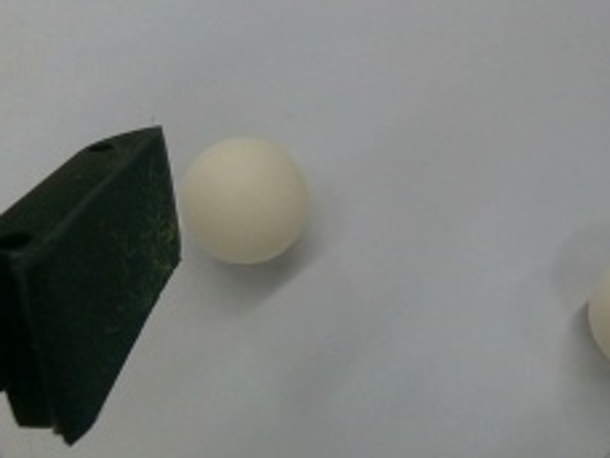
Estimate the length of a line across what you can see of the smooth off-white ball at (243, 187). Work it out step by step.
True size: about 3.7 cm
Edges: (243, 139), (243, 262)
Size in pixels = 262 - 139 = 123 px
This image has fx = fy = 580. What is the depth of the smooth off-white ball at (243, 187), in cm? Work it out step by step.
Depth = focal length * true size / size in pixels = 580 * 3.7 / 123 = 17.4 cm
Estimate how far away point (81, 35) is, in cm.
23.1
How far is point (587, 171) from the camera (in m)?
0.228
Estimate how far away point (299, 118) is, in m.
0.224
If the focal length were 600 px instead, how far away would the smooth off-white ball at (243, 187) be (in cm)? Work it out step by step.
Depth = focal length * true size / size in pixels = 600 * 3.7 / 123 = 18.0 cm
